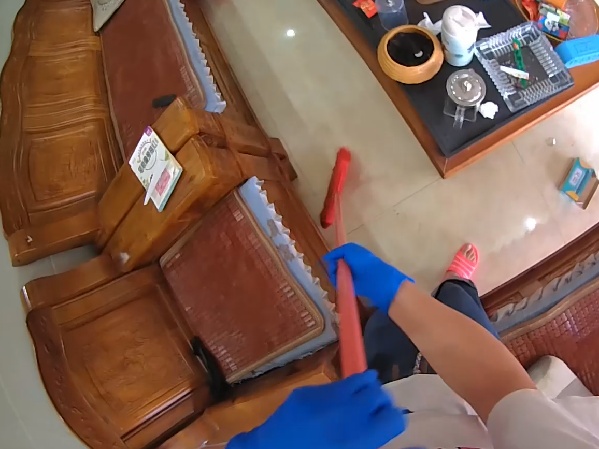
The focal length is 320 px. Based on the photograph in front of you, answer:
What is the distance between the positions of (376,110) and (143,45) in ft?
3.56

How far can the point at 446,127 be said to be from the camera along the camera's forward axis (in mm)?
600

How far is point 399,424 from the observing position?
0.17m

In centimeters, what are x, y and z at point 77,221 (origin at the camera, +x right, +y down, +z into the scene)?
(-87.7, -1.6, 102.1)

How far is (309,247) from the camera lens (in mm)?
1159

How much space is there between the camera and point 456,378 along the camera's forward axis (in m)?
0.32

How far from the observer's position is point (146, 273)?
111.8 cm

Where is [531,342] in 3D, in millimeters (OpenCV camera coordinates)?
(598, 323, 640)

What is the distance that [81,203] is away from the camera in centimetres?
102.5

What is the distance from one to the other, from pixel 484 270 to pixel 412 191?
417 millimetres

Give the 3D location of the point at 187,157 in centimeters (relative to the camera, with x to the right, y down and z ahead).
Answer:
(-30.5, -17.6, 80.8)

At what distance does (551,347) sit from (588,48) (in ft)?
2.60

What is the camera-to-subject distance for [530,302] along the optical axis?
0.68 m

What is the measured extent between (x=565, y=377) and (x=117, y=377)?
1.36 metres

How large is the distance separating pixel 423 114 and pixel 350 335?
0.52m

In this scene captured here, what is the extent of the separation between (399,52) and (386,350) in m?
0.68

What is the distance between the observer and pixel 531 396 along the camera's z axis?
0.21 m

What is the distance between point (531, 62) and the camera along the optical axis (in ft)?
1.63

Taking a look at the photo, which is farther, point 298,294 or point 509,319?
point 298,294
